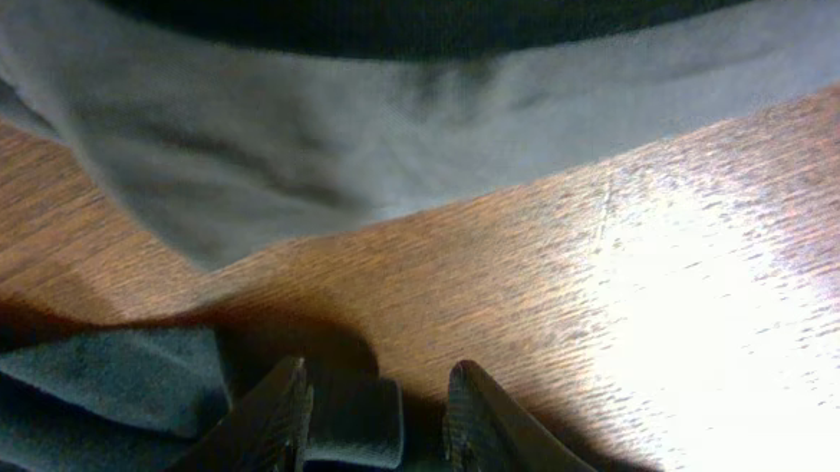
Q1. Determine the axial distance between the fingertips and the grey garment at [252, 147].
A1. 0.9 cm

Q2. How far do you have to raise or lower the gripper, in its own frame, to point straight at the grey garment at [252, 147]?
[a] 4.7 cm down
[b] 4.7 cm up
A2. b

Q3. Which way is the grey garment at [252, 147], left or right of the gripper jaws?
[a] left
[b] right
A3. a

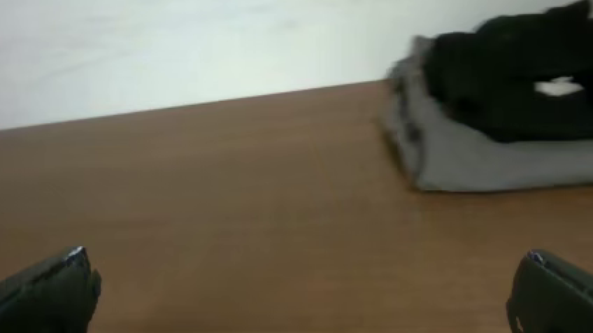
Q4. Determine the axial distance between the fingertips and the black garment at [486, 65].
[a] 58.1 cm
[b] 35.9 cm
A4. b

Q5. Which way is the black garment, left or right of the gripper jaws?
[a] left
[b] right
A5. b

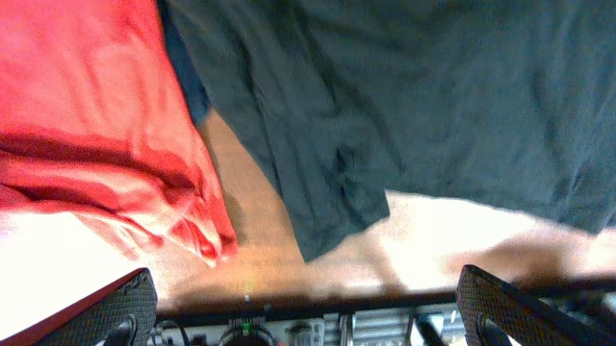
Q6. Determine the axial distance between the fingertips and the black garment at [433, 97].
[a] 260.3 cm
[b] 57.7 cm
[c] 27.2 cm
[d] 122.6 cm
A6. c

Q7. Which way is the black garment at [433, 97], left or right of the gripper jaws?
[a] right
[b] left
A7. a

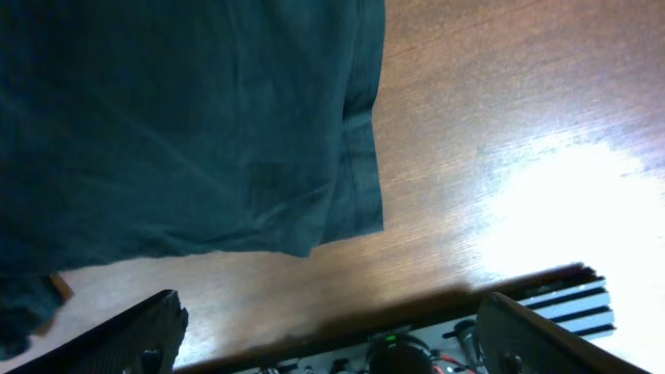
Q8. Determine the axial distance between the fingertips and the black garment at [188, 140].
[a] 23.5 cm
[b] 11.7 cm
[c] 47.3 cm
A8. a

Q9. Which way is the black garment, left or right of the gripper jaws?
[a] right
[b] left
A9. b

